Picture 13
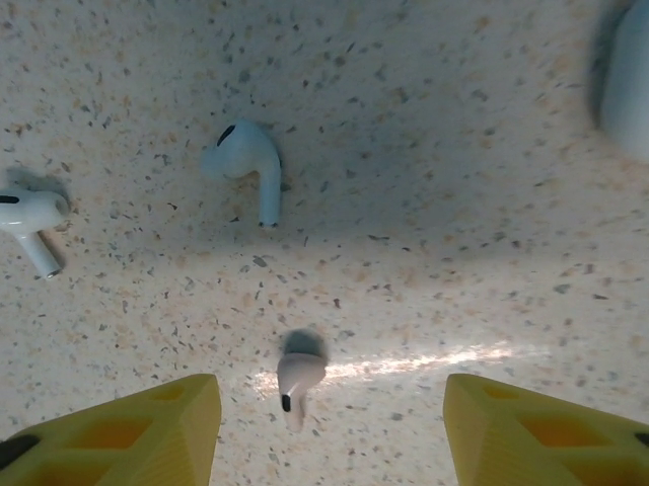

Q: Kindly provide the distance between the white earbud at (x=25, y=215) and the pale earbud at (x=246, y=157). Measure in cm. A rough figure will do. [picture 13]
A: 8 cm
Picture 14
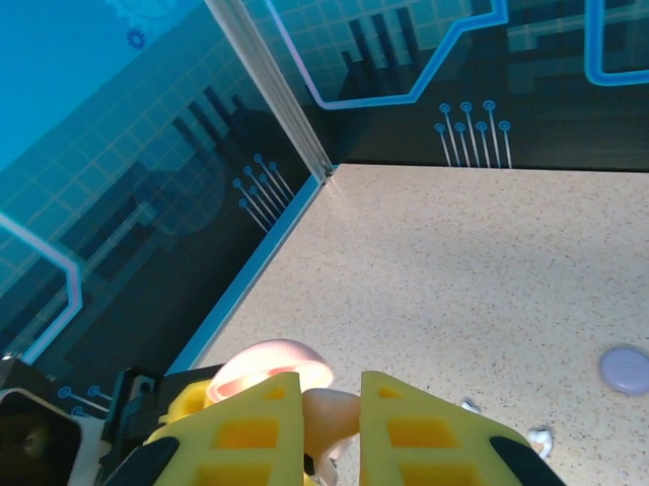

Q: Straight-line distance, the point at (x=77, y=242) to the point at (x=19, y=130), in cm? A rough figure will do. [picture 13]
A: 4 cm
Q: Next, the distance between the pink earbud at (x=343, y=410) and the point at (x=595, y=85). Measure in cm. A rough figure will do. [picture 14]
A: 60 cm
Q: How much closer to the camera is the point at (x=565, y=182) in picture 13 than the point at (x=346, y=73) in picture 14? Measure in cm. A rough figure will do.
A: 60 cm
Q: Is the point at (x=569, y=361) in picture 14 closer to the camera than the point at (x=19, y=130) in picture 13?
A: Nope
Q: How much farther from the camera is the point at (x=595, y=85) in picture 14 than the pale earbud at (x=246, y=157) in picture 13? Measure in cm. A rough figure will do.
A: 40 cm
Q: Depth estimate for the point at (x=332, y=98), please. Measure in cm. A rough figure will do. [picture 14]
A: 78 cm
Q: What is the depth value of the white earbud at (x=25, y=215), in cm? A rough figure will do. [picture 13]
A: 13 cm
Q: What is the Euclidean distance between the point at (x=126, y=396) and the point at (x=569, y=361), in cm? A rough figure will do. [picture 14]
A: 46 cm
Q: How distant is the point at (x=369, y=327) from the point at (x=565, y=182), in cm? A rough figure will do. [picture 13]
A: 8 cm
